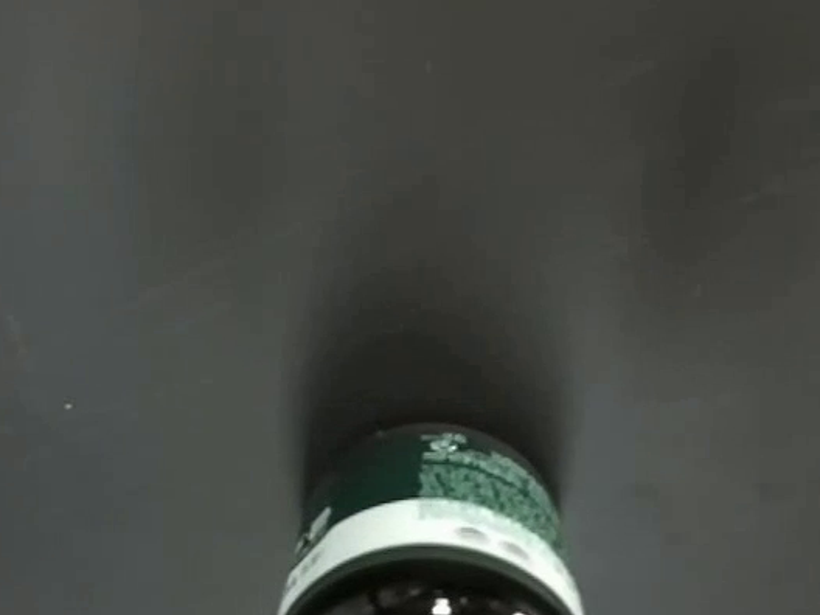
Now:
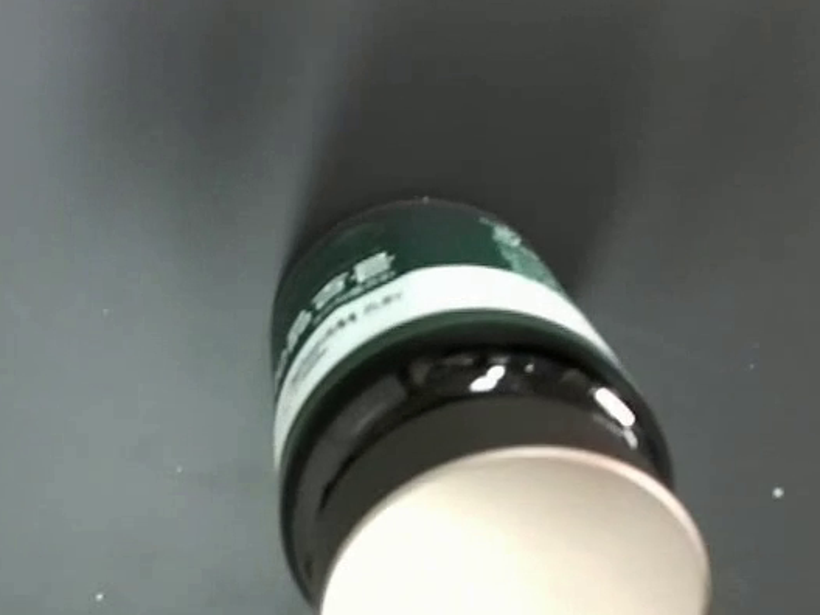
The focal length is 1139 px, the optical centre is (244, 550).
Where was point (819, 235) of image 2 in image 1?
out of view
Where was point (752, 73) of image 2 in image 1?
out of view
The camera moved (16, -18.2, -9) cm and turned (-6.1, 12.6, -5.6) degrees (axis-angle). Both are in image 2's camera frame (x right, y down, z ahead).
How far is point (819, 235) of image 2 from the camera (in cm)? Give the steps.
Same point in image 1: out of view, so can't triangulate
Depth ≈ 25.2 cm
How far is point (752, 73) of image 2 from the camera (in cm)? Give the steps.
Same point in image 1: out of view, so can't triangulate
Depth ≈ 23.5 cm
